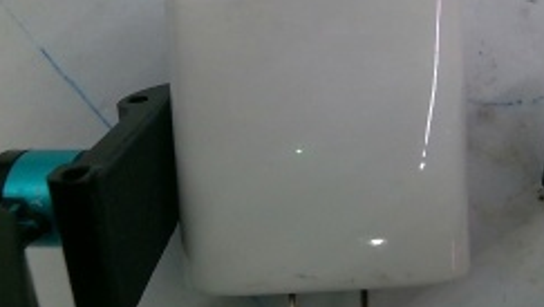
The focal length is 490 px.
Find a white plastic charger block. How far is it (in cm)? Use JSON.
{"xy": [319, 104], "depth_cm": 7.4}
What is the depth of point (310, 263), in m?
0.07
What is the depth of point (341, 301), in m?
0.10
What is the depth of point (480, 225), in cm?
10.1
